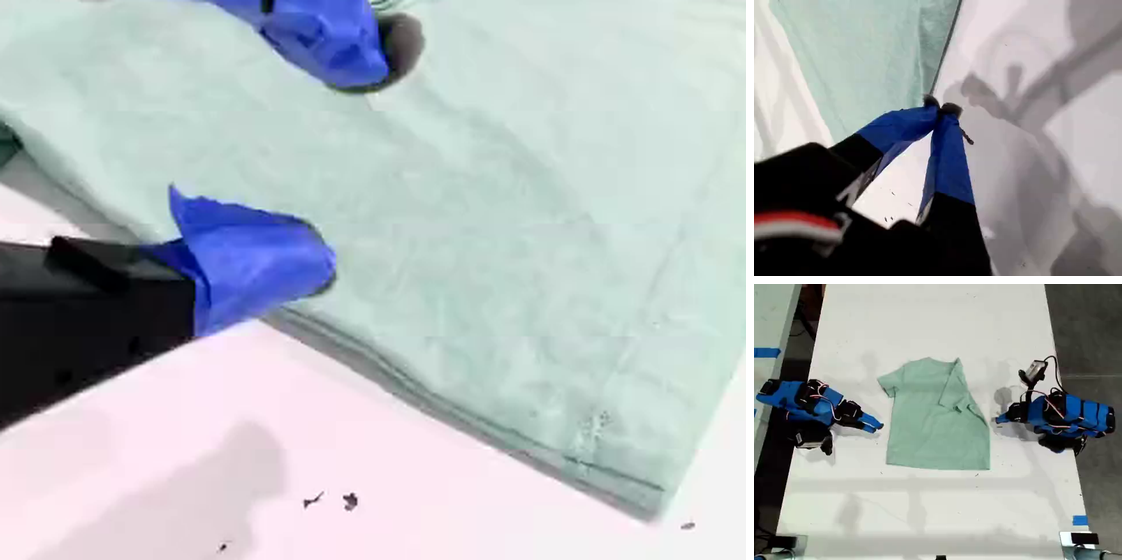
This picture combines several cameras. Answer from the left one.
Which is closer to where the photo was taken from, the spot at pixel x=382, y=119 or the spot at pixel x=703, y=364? spot at pixel x=703, y=364
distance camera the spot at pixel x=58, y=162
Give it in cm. 22.1
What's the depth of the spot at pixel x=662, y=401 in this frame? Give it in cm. 18.0
